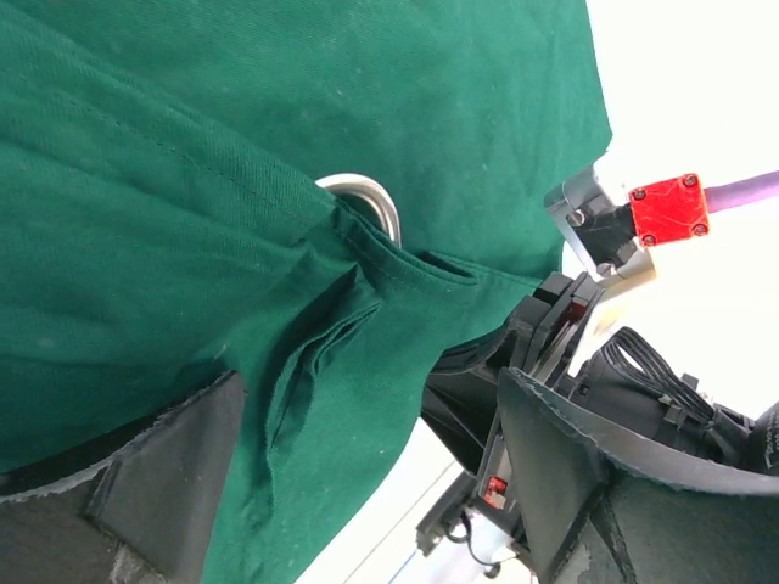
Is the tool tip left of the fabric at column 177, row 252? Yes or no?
No.
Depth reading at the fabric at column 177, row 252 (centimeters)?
About 10.4 cm.
